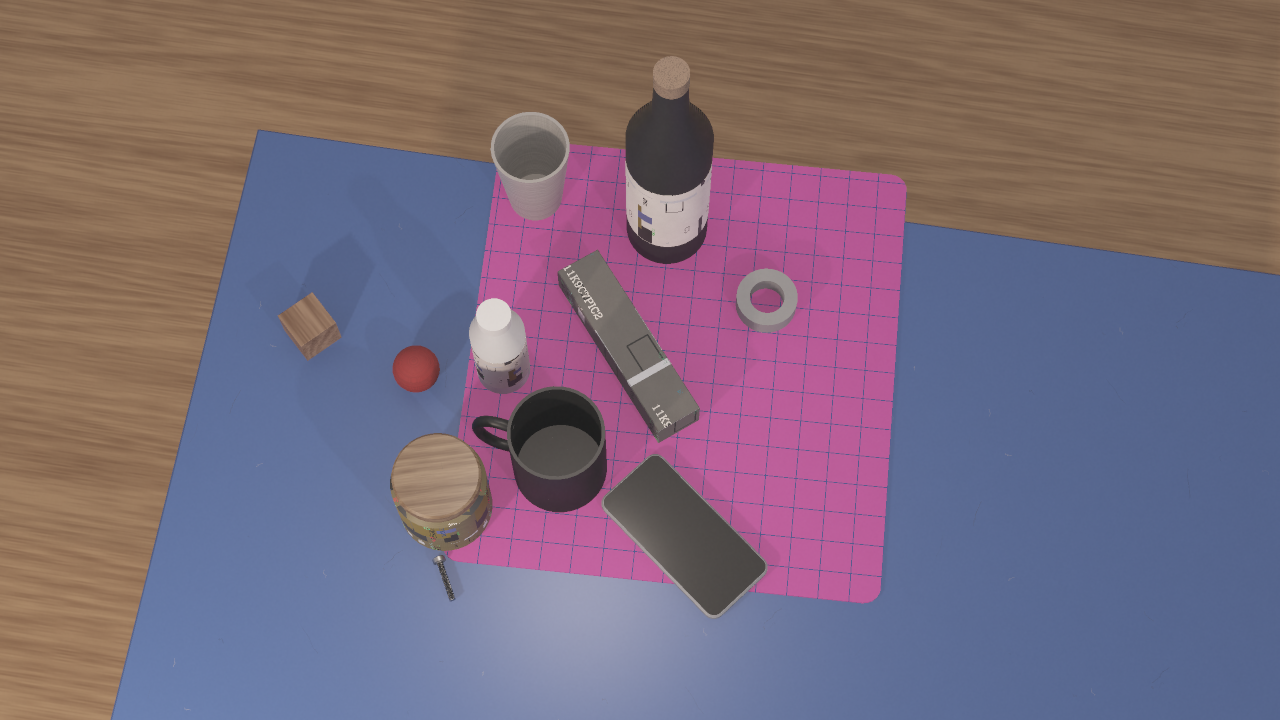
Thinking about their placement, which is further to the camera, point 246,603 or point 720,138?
point 720,138

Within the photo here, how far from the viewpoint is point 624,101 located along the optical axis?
267.8 cm

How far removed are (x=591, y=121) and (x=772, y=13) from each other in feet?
0.972

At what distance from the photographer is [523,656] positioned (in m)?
1.740

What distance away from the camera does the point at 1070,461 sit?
1.802 meters

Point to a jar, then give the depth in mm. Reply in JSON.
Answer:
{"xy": [441, 491], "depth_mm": 1686}

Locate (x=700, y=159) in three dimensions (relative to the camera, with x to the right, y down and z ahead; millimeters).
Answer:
(51, -170, 1692)

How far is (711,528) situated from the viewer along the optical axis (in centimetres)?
176.9

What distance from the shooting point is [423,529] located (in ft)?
5.595

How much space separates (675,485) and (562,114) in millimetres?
1001

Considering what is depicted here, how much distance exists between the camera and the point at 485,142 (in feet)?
8.716

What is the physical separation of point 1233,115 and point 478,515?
4.629 ft

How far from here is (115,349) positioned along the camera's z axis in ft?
8.379

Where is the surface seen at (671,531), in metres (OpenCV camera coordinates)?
(0.028, 0.152, 1.768)

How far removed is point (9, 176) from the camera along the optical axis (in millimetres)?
2639

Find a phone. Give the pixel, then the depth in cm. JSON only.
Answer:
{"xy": [684, 536], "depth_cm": 176.6}

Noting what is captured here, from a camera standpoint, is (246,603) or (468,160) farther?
(468,160)

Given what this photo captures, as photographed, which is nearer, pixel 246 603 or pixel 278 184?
pixel 246 603

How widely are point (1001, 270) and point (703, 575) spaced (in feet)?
1.343
